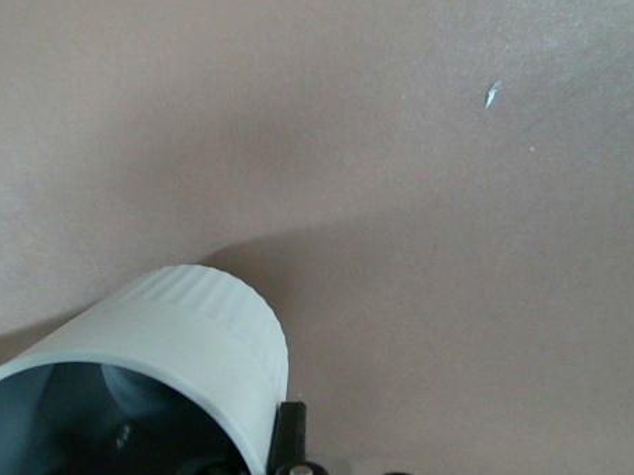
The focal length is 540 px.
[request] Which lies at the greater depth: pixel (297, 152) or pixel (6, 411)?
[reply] Pixel (297, 152)
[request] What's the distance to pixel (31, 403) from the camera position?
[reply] About 6.4 in
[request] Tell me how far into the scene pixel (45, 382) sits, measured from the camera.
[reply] About 6.6 in
